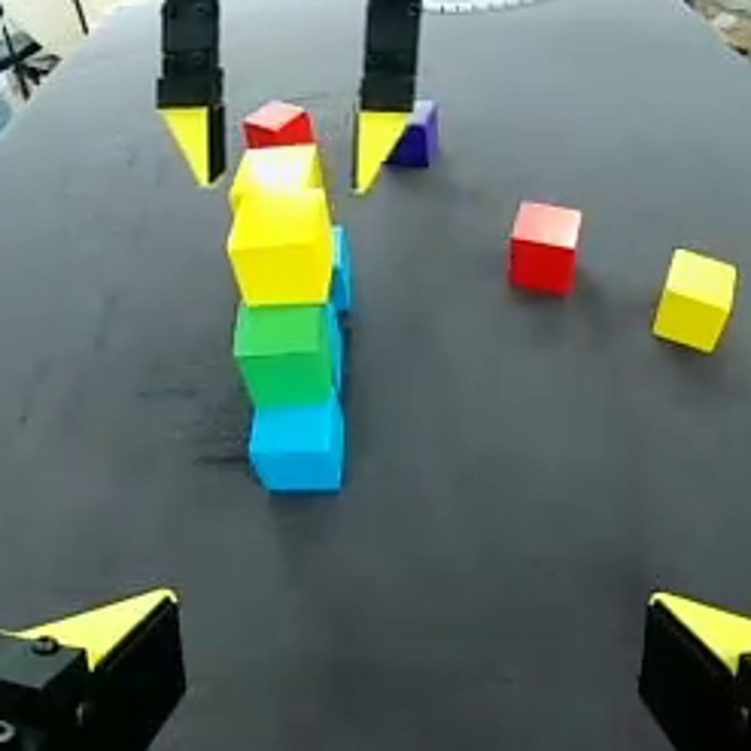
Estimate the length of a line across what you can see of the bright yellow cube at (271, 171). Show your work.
True span ≈ 3.3 cm
Endpoints: (234, 181), (317, 160)
Apparent span = √((317 - 234)² + (181 - 160)²) = 86 px
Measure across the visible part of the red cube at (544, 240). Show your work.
True span ≈ 4.2 cm
Endpoints: (539, 289), (548, 205)
Apparent span = √((548 - 539)² + (289 - 205)²) = 84 px
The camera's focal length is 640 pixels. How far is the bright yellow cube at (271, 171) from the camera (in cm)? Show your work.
Depth = focal length · true span / apparent span = 640 · 3.3 / 86 = 24.6 cm
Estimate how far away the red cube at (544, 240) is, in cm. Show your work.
Depth = focal length · true span / apparent span = 640 · 4.2 / 84 = 32.0 cm
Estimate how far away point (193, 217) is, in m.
0.36
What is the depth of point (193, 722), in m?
0.20
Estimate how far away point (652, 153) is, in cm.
38.2
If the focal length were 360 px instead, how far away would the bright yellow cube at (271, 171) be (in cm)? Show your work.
Depth = focal length · true span / apparent span = 360 · 3.3 / 86 = 13.8 cm
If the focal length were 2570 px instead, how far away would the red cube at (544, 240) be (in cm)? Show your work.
Depth = focal length · true span / apparent span = 2570 · 4.2 / 84 = 128.5 cm
